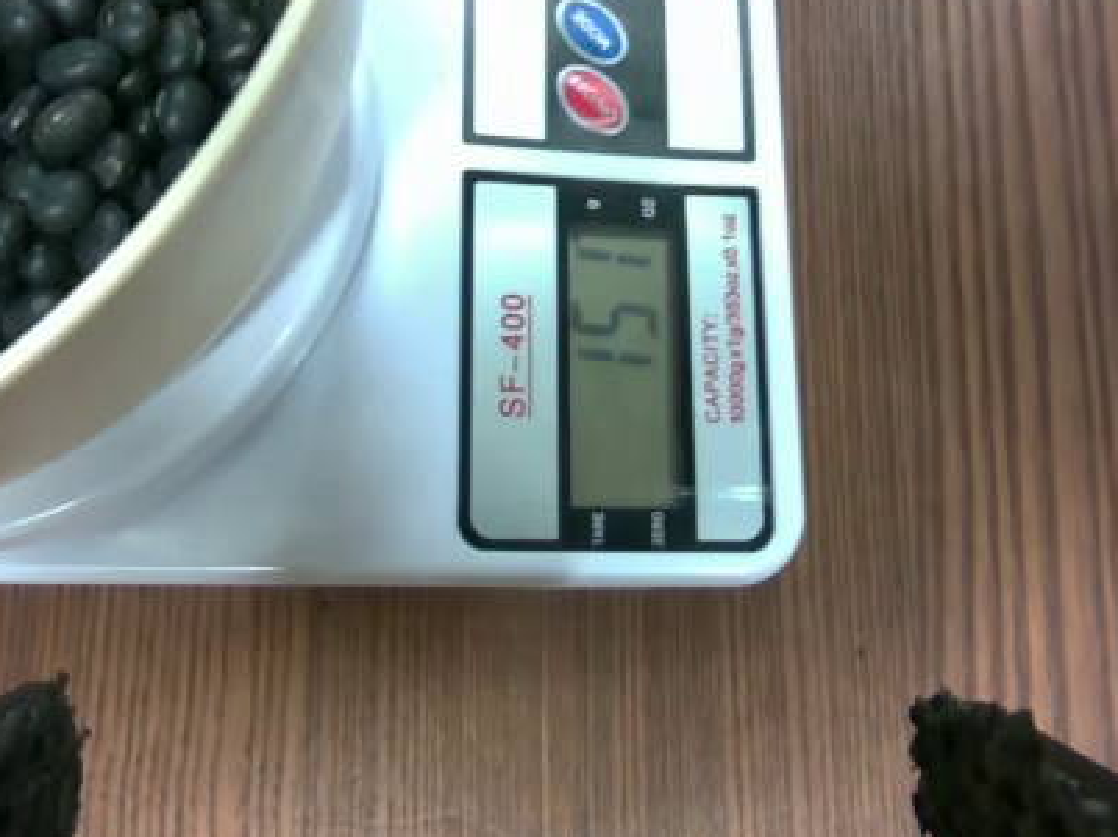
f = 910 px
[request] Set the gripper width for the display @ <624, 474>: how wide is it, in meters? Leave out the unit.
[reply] 0.020
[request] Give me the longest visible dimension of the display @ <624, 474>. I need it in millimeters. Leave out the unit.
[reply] 50
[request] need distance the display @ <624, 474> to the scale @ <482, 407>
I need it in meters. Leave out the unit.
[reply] 0.027
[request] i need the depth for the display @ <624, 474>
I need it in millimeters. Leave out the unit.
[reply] 158
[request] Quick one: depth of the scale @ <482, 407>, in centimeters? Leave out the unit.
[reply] 15.6
